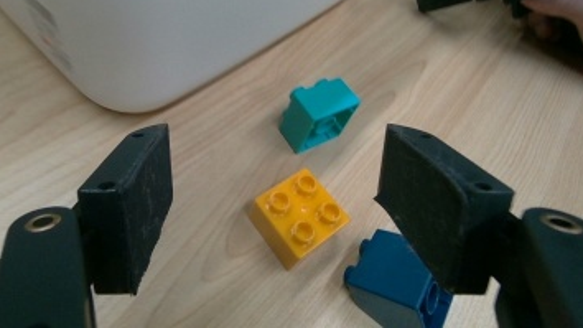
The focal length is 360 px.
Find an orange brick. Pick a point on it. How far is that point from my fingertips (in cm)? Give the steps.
Where the fingertips would meet: at (273, 154), depth ≈ 11.4 cm
Orange brick: at (298, 215), depth ≈ 15.6 cm
Ahead = object depth - fingertip depth = 15.6 - 11.4 = 4.2 cm
Right of the fingertips ≈ 1.5 cm
Down from the fingertips ≈ 2.9 cm
Total distance = √(ahead² + right² + down²) = √(4.2² + 1.5² + 2.9²) = 5.3 cm
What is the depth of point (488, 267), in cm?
7.1
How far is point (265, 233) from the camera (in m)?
0.161
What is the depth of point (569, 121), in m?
0.252
